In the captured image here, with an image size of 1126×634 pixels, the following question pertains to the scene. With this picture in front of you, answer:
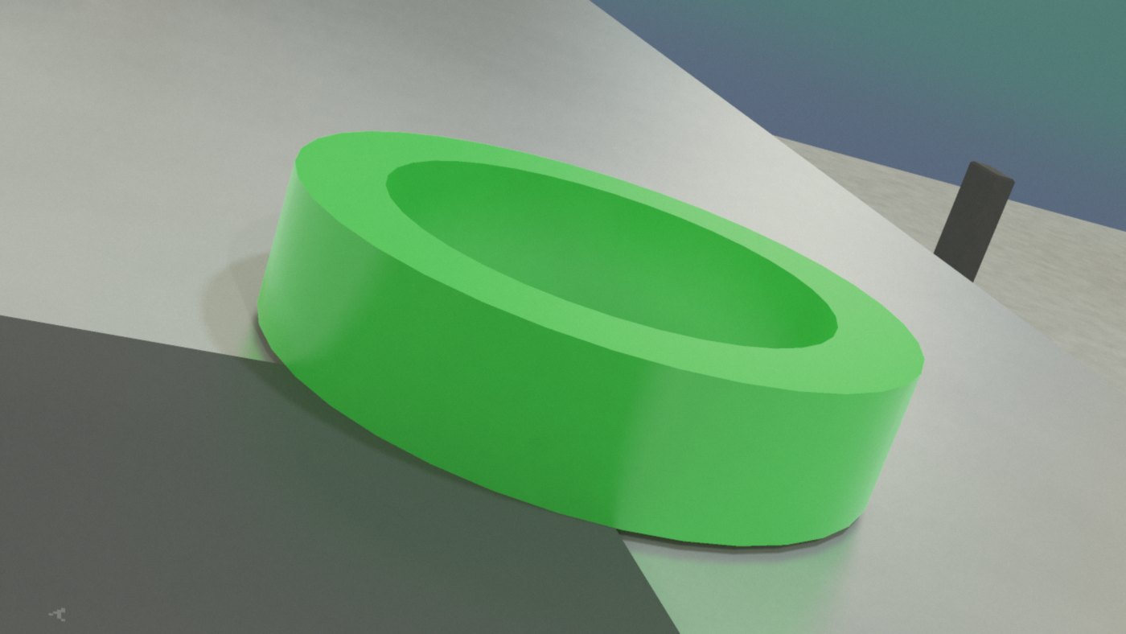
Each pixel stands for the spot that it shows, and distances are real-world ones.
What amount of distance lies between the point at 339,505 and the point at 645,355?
4.4 cm

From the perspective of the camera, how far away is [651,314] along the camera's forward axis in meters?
0.284

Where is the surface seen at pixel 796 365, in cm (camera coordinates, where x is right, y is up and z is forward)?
(3.3, -0.7, 21.3)

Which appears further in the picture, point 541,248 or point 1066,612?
point 541,248

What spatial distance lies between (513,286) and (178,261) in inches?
2.84

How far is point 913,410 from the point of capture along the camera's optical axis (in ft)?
0.986

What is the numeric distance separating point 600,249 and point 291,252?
7.8 cm

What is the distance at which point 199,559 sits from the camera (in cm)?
16.2

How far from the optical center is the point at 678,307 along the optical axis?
28.2 centimetres

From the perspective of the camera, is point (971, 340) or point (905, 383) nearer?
point (905, 383)

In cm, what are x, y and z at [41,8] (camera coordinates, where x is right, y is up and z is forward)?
(-13.6, 8.1, 39.5)

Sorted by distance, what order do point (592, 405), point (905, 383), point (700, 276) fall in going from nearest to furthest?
point (592, 405) < point (905, 383) < point (700, 276)

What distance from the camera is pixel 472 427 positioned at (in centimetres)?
20.0

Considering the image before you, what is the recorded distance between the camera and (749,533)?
209 mm

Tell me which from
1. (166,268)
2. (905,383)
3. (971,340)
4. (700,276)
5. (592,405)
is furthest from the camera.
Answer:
(971,340)

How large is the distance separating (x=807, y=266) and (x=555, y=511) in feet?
0.303

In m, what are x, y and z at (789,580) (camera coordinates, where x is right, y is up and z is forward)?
(0.031, -0.036, 0.208)

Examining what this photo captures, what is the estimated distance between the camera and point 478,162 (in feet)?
0.885

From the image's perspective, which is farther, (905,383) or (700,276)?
(700,276)

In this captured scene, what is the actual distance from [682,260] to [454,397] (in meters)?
0.090

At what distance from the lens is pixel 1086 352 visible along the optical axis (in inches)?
129.86

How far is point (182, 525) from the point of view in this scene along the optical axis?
6.61 inches

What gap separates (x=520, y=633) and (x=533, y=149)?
266 mm
